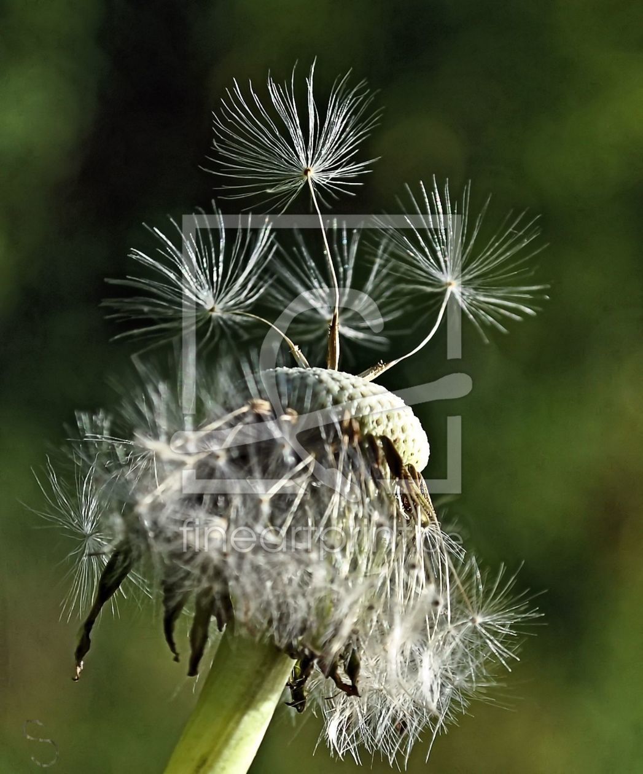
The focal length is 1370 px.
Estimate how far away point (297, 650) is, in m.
0.07
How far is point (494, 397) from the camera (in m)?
0.13
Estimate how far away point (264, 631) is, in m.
0.07
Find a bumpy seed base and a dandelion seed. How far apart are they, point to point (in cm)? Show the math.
Bumpy seed base: at (357, 406), depth ≈ 7.1 cm
Dandelion seed: at (290, 142), depth ≈ 9.1 cm
Offset across the image ≈ 1.8 cm
Depth offset = 9.1 − 7.1 = 2.0 cm
Total distance = √(offset across the image² + depth offset²) = √(1.8² + 2.0²) = 2.7 cm
